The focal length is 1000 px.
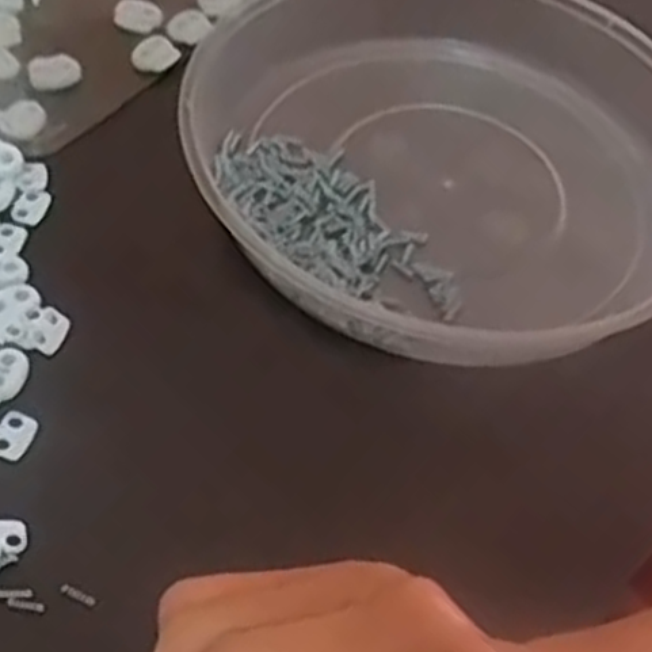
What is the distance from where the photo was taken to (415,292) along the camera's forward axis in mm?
428

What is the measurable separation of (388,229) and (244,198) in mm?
64

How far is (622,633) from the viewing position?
10.97 inches

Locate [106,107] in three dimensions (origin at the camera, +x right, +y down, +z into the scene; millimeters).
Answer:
(-102, -99, 485)

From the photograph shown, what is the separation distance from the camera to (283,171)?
0.46 metres

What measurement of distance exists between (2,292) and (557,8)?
302 mm

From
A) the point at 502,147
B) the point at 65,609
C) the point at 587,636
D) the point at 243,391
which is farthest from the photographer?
the point at 502,147

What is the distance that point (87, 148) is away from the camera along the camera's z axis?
1.534 feet

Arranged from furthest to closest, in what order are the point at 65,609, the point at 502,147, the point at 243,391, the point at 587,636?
1. the point at 502,147
2. the point at 243,391
3. the point at 65,609
4. the point at 587,636

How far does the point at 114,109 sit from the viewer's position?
19.12 inches

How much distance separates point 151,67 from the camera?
50.0cm

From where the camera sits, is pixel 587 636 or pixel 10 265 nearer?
pixel 587 636

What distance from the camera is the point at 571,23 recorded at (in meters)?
0.52

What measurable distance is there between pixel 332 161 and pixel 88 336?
0.476 feet

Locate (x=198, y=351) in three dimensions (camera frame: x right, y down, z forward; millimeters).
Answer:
(-51, 11, 403)

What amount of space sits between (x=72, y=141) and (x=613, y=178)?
9.91 inches

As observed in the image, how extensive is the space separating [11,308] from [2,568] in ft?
0.36

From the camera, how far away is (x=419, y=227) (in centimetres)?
45.0

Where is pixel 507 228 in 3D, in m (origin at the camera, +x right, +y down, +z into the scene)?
(0.081, -0.042, 0.455)

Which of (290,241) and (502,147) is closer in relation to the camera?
(290,241)

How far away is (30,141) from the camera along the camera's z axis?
45.3 centimetres

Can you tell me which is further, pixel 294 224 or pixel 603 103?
pixel 603 103

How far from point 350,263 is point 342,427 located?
7.2cm
